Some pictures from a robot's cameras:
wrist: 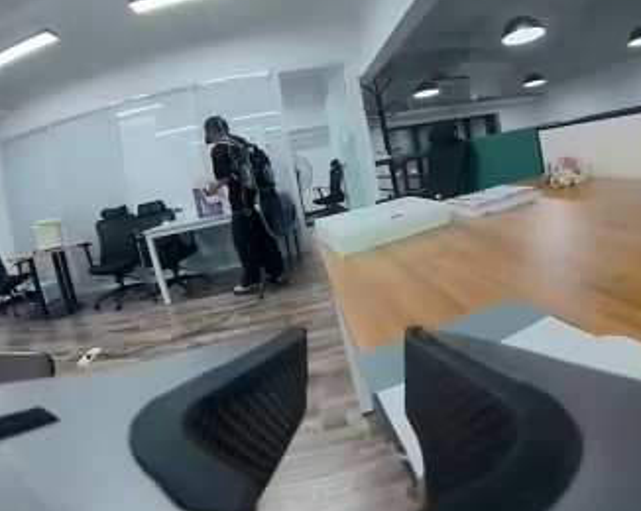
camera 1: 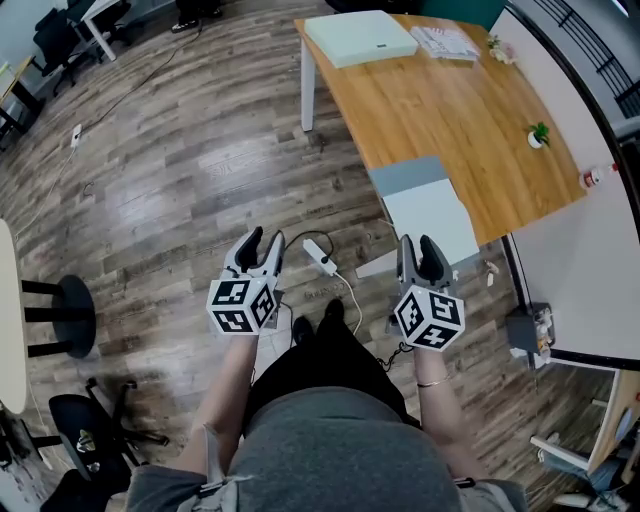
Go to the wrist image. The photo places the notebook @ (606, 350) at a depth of 20 cm.
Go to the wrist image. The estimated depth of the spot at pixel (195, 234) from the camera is 339 cm.
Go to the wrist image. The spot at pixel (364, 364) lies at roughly 32 cm from the camera.
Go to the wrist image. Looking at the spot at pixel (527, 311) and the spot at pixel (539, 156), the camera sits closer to the spot at pixel (527, 311).
